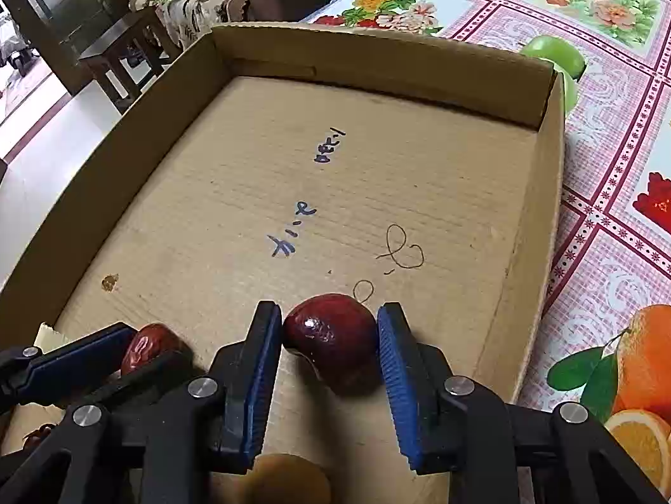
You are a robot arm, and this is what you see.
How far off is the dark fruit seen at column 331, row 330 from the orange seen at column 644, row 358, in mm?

About 117 mm.

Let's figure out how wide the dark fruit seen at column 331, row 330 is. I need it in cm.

Just about 3 cm.

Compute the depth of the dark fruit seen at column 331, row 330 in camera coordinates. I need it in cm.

I'd say 11 cm.

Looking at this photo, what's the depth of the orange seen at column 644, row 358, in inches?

Depth: 4 in.

